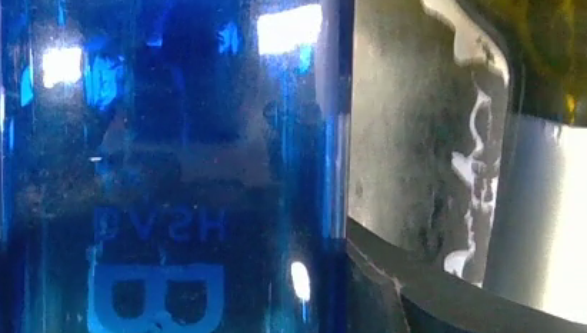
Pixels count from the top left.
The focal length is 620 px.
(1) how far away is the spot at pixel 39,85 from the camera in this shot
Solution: 91 mm.
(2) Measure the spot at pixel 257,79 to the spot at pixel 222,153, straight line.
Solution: 13 mm.
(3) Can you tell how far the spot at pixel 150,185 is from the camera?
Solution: 96 mm.
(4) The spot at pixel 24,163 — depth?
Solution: 92 mm.
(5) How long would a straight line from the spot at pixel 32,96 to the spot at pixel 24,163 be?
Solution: 11 mm.
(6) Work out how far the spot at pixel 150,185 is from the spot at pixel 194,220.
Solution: 9 mm.
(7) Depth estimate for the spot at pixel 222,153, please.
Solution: 98 mm.
